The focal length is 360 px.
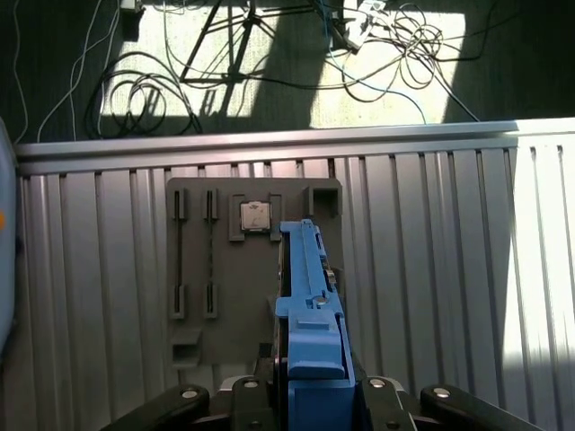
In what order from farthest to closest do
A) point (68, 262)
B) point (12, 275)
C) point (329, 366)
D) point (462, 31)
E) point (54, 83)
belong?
point (462, 31) → point (54, 83) → point (68, 262) → point (12, 275) → point (329, 366)

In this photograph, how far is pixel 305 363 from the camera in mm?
102

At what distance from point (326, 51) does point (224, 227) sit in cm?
114.3

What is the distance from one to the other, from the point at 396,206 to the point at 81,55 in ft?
4.277

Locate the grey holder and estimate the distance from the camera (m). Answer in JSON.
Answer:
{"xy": [201, 270], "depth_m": 0.410}

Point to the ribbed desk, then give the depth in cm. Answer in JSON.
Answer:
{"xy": [430, 270], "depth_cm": 45.4}

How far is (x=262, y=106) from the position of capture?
1302 mm

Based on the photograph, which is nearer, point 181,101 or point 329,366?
point 329,366

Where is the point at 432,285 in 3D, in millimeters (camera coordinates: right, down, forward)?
(186, 84, 453)

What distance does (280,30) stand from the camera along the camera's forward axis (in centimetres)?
131.4

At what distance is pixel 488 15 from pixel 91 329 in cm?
169.9

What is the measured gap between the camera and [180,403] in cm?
9.6

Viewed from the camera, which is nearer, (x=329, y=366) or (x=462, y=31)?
(x=329, y=366)

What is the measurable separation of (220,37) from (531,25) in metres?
1.230

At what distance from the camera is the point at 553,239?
0.474m

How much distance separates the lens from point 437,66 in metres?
1.377

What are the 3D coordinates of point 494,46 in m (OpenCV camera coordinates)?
(0.820, -0.690, 1.390)

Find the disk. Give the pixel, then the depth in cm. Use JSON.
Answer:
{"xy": [309, 286], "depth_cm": 13.9}

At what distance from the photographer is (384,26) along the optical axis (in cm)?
135.7

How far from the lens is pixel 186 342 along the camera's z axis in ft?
1.229
